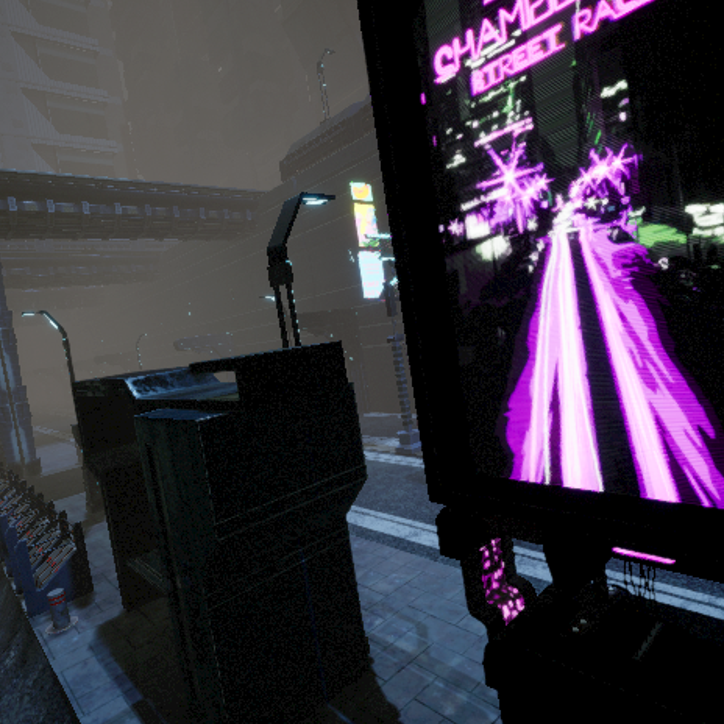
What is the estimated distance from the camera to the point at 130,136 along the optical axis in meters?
65.2

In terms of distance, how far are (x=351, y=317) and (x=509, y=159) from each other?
67.0ft

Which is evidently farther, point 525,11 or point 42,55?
point 42,55

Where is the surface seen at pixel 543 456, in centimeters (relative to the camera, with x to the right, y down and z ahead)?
(91, 47, 249)

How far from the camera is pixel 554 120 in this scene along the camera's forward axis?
7.19ft

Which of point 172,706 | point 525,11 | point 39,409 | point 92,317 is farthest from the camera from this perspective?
point 39,409

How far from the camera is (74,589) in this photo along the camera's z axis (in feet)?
29.0

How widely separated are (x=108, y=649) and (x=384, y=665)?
4074 mm

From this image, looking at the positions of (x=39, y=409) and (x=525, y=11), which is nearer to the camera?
(x=525, y=11)

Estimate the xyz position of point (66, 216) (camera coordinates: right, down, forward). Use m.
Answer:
(-12.72, -6.28, 21.65)

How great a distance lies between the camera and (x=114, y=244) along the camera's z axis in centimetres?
3626

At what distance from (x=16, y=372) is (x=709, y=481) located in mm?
23526

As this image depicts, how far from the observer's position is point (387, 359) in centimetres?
2197

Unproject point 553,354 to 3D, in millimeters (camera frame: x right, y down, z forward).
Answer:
(913, -32, 2367)

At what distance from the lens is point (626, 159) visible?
79.0 inches

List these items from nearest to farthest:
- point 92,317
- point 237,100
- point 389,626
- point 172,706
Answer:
point 172,706 → point 389,626 → point 237,100 → point 92,317

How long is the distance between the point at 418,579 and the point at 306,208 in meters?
20.4

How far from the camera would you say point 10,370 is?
19.9 meters

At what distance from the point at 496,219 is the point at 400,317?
61.4 ft

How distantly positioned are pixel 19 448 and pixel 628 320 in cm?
2598

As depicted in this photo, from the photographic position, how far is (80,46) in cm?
5901

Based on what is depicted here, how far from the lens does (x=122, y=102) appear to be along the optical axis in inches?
2549

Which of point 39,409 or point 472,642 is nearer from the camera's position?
point 472,642
